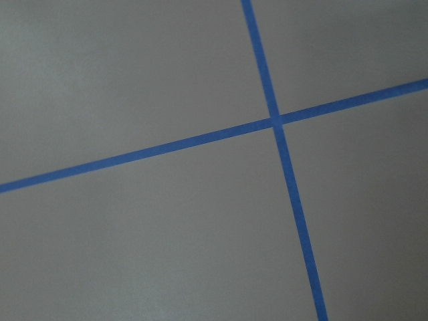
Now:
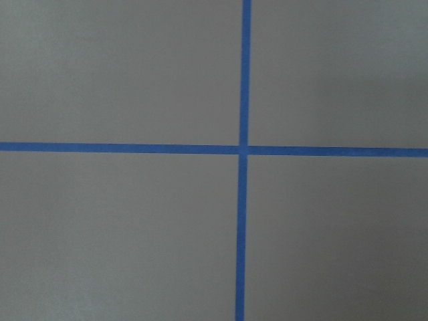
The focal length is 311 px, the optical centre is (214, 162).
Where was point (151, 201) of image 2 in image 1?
[195, 198]
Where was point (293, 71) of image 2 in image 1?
[308, 22]
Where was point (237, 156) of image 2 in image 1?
[271, 128]
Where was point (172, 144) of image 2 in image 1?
[201, 135]
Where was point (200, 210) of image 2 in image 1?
[247, 194]
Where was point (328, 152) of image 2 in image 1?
[369, 99]
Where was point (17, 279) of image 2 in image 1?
[88, 303]
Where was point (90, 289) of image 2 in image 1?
[159, 298]
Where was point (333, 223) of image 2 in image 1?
[393, 173]
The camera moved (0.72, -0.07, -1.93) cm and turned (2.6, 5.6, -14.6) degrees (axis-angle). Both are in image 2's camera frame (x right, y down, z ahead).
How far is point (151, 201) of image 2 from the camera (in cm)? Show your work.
Match in image 1: (195, 198)
Lens distortion: small
Corrected for the turn = (195, 198) rotated by (-2.6, -5.6, 14.6) degrees = (154, 203)
Parallax in x = 154 - 151 = 3 px, too small to triangulate
Depth ≈ 35.7 cm
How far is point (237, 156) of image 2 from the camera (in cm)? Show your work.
Match in image 1: (271, 128)
Lens distortion: small
Corrected for the turn = (271, 128) rotated by (-2.6, -5.6, 14.6) degrees = (245, 154)
Parallax in x = 245 - 237 = 8 px, too small to triangulate
Depth ≈ 35.5 cm
